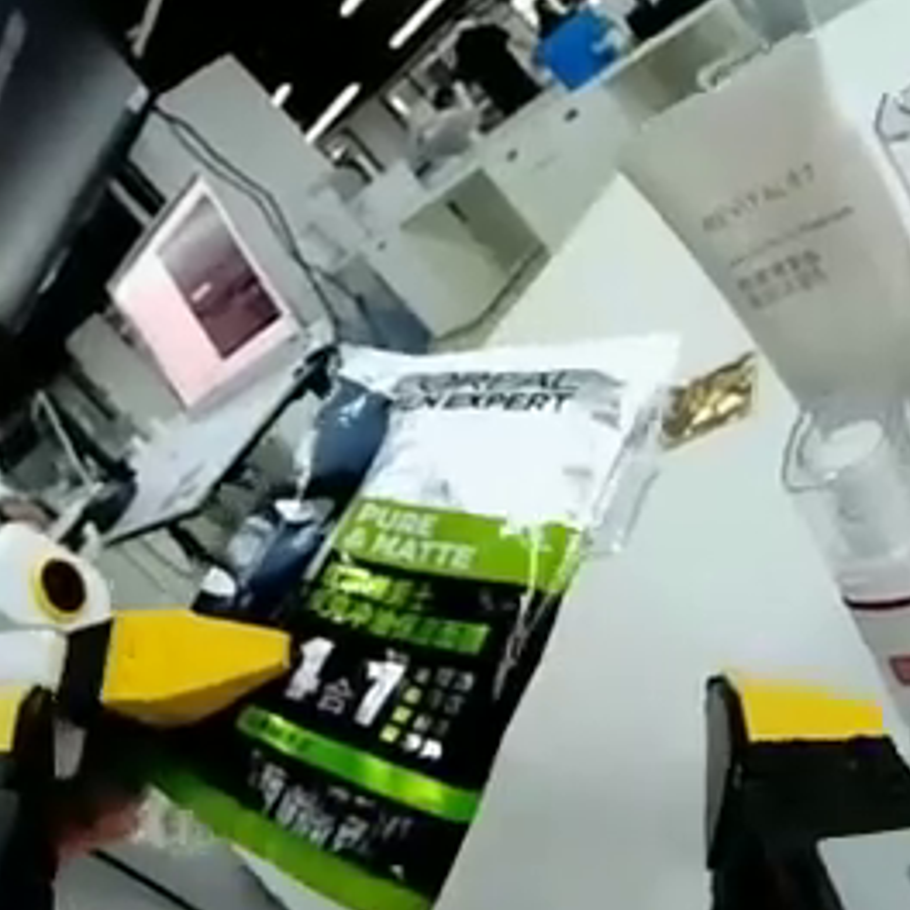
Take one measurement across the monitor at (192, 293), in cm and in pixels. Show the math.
Physical size: about 22.2 cm
Endpoints: (150, 231), (245, 371)
Apparent size = sqrt((245 - 150)^2 + (371 - 231)^2) = 169 px
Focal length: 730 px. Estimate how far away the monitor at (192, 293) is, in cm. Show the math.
Distance = focal length * physical size / apparent size = 730 * 22.2 / 169 = 95.9 cm
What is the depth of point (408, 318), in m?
3.887
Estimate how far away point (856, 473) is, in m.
0.120
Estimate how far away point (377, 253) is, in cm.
375.5
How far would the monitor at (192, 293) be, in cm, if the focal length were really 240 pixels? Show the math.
Distance = focal length * physical size / apparent size = 240 * 22.2 / 169 = 31.5 cm
